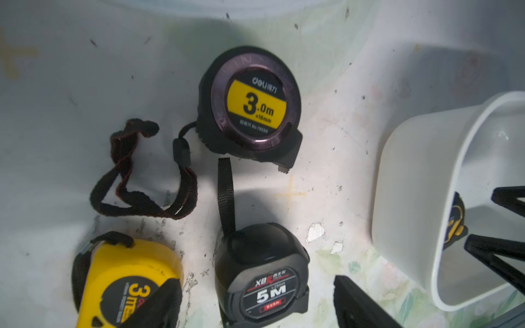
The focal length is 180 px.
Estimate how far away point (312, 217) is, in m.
0.171
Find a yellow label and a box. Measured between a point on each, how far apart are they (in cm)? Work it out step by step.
Yellow label: at (250, 104), depth ≈ 9.8 cm
Box: at (426, 198), depth ≈ 13.3 cm
Gap in the image plane ≈ 13.6 cm
Depth gap = 13.3 - 9.8 = 3.5 cm
Distance = sqrt(gap in the image plane^2 + depth gap^2) = sqrt(13.6^2 + 3.5^2) = 14.0 cm
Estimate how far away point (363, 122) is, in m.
0.167
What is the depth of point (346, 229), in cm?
18.8
